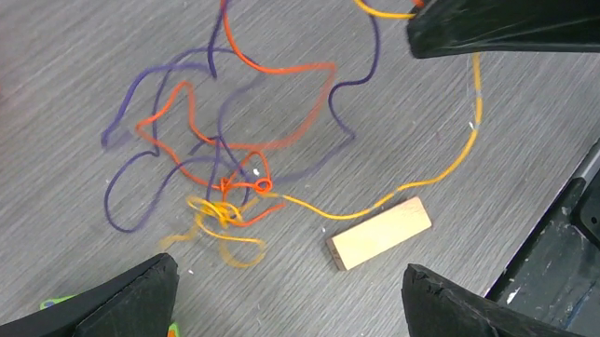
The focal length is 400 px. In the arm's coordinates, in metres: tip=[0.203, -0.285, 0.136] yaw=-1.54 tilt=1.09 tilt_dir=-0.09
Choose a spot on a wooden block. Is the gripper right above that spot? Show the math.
Wooden block: pixel (391, 226)
Where the gripper would land: (247, 286)
Offset right in the picture ~ 0.098 m
Offset up in the picture ~ 0.043 m
Picture right, in the arm's axes = (cos(yaw), sin(yaw)) = (cos(-1.54), sin(-1.54)) = (0.031, -1.000)
Picture up, in the arm's axes = (-sin(yaw), cos(yaw)) = (1.000, 0.031)
Move = offset right * picture right + offset up * picture up = 0.098 * (0.031, -1.000) + 0.043 * (1.000, 0.031) = (0.046, -0.097) m
New position = tip + move = (0.203, -0.285) + (0.046, -0.097) = (0.249, -0.382) m
Distance to move = sqrt(0.046**2 + (-0.097)**2) = 0.107 m
Lined up (within 0.02 m)? 0.107 >= 0.02, so no
